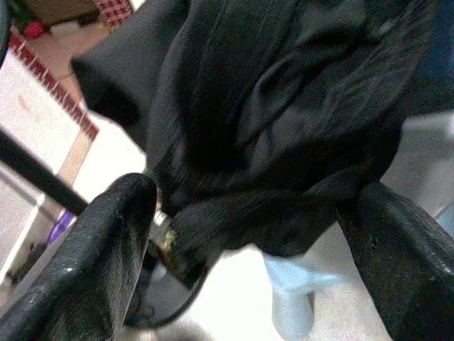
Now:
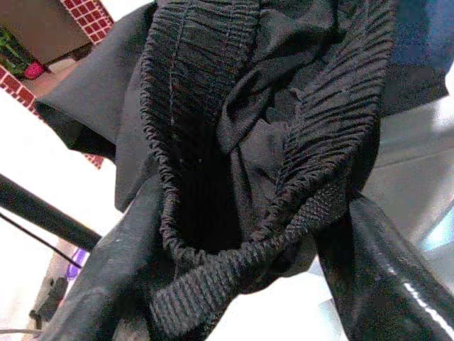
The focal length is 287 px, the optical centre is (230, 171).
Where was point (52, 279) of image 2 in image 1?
[32, 243]
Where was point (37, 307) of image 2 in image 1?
[14, 269]
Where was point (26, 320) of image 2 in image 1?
[2, 279]
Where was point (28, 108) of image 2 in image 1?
[28, 67]
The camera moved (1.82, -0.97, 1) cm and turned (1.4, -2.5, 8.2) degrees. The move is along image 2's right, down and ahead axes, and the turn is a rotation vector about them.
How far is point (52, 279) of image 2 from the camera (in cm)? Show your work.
In image 1: (32, 243)
Lens distortion: small
Without the rotation = (32, 243) rotated by (-1.4, 2.5, -8.2) degrees = (61, 275)
Shift in x = 61 - 52 = 9 px, too small to triangulate
Depth by eye: about 81.3 cm
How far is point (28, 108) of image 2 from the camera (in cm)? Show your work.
In image 1: (28, 67)
Lens distortion: small
Without the rotation = (28, 67) rotated by (-1.4, 2.5, -8.2) degrees = (36, 106)
Shift in x = 36 - 28 = 8 px, too small to triangulate
Depth by eye: about 90.9 cm
